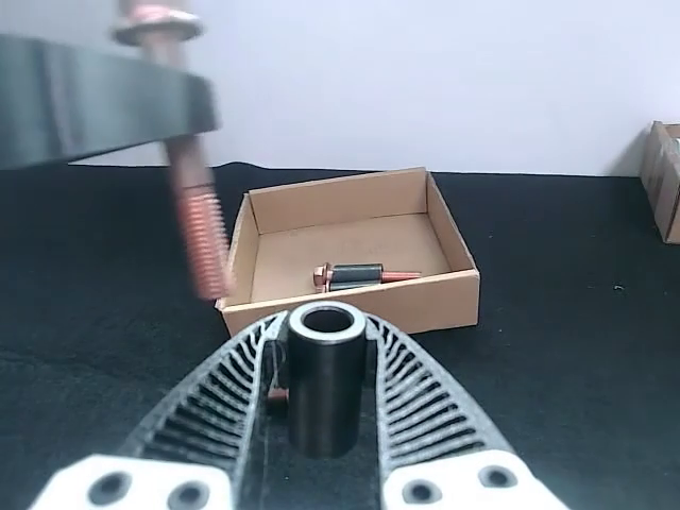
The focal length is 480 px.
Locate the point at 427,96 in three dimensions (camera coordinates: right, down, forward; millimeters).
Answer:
(72, -150, 453)

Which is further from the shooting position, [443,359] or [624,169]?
[624,169]

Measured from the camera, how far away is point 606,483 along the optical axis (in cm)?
21.3

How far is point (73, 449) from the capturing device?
0.258 metres

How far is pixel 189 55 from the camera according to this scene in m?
0.496

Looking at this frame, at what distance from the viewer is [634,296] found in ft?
1.011

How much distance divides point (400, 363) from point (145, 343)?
0.860 feet

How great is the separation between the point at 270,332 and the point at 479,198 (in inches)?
13.72

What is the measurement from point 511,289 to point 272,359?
9.65 inches

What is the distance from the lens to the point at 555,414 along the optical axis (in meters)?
0.245

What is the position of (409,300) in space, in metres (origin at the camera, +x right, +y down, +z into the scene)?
(0.035, 0.027, 0.284)

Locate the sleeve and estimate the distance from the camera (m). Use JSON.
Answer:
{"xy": [324, 400], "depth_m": 0.121}

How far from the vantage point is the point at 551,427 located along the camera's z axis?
0.785ft

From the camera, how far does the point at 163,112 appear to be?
0.294 feet

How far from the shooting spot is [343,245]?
0.389 metres

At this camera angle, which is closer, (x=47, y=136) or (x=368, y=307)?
(x=47, y=136)

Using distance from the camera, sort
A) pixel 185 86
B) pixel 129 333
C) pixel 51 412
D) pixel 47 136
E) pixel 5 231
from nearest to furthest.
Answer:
1. pixel 47 136
2. pixel 185 86
3. pixel 51 412
4. pixel 129 333
5. pixel 5 231
